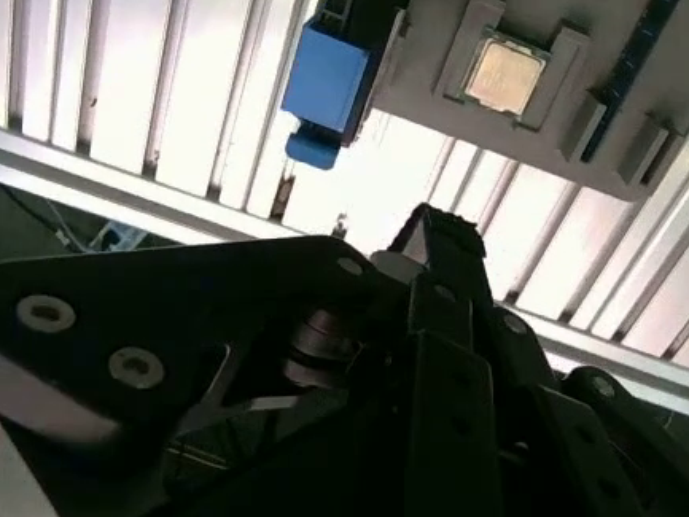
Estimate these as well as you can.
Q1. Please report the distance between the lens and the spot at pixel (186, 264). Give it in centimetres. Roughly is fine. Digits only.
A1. 10

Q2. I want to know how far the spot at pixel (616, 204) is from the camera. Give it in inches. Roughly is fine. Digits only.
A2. 14

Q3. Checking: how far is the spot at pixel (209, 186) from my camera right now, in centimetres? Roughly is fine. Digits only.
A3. 40

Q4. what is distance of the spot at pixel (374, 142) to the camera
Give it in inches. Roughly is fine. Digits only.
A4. 15

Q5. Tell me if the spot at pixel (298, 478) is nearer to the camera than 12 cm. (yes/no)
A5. yes

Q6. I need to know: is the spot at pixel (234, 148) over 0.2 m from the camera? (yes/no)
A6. yes

